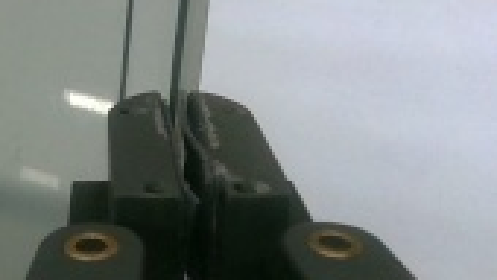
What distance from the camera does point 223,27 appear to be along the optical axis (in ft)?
0.772

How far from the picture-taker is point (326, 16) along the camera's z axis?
0.236 meters

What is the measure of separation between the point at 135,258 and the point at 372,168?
5.39 inches

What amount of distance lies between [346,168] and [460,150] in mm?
33

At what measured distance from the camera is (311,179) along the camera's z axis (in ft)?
0.647

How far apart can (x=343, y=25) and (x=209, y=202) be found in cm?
16.0

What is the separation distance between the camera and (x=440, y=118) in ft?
0.680

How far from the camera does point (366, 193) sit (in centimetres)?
19.3

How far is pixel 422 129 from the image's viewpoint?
0.205 m

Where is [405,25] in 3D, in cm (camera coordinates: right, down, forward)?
(5.1, -3.9, 23.1)

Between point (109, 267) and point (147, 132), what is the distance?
3.2cm

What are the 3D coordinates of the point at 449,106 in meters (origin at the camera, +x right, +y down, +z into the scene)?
(0.059, -0.010, 0.210)

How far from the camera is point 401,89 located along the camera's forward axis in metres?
0.215

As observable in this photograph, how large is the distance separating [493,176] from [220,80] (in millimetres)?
88

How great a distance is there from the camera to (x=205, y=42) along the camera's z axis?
0.761 feet

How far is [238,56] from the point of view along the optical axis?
0.745ft

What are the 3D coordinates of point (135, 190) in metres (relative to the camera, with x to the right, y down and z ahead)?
(-0.014, 0.007, 0.080)
